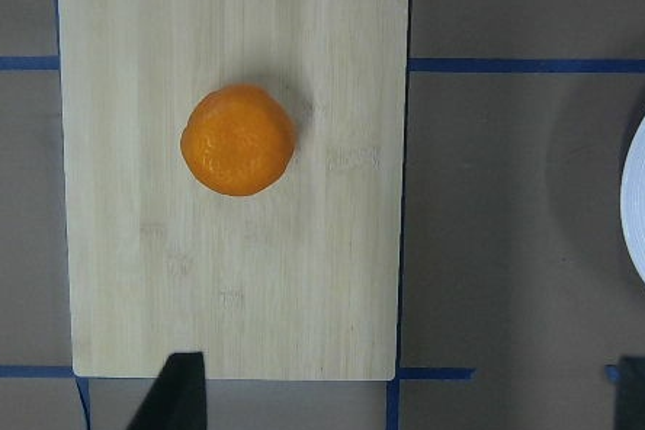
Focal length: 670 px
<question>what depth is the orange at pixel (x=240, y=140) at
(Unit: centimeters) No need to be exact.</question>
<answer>That's 42cm.</answer>
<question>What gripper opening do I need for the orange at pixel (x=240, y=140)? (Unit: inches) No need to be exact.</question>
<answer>About 3in, judging by the image.</answer>
